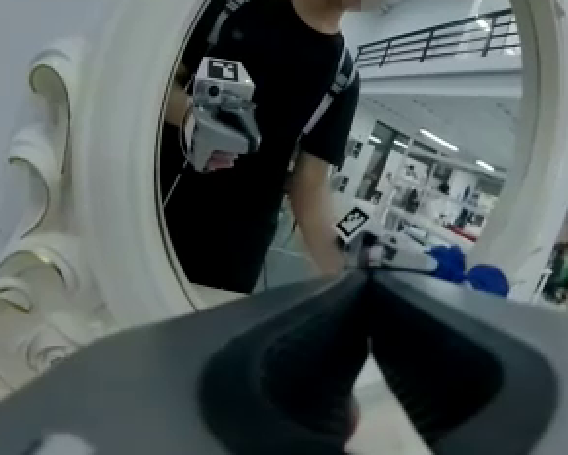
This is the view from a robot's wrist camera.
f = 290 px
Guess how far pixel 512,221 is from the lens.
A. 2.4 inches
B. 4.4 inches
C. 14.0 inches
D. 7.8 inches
C
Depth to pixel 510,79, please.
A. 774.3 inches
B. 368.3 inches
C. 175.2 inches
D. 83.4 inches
D
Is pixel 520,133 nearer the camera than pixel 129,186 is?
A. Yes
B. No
B
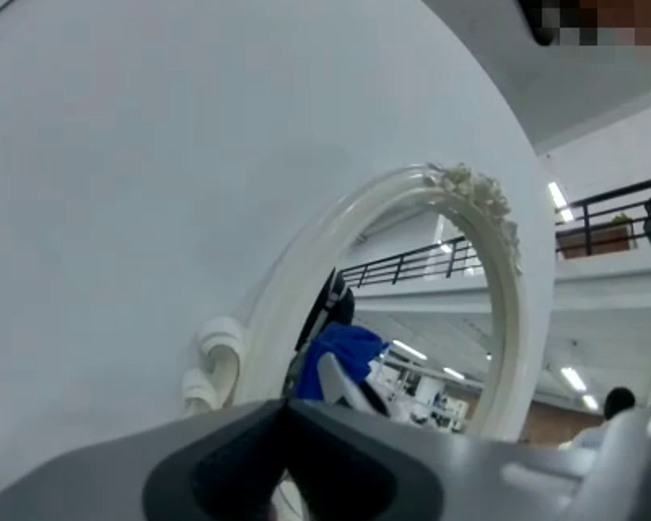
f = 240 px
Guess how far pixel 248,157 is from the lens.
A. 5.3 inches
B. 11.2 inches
B
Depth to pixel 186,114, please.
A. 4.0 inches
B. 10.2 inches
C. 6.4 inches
B
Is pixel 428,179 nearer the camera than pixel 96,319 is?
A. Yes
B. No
B
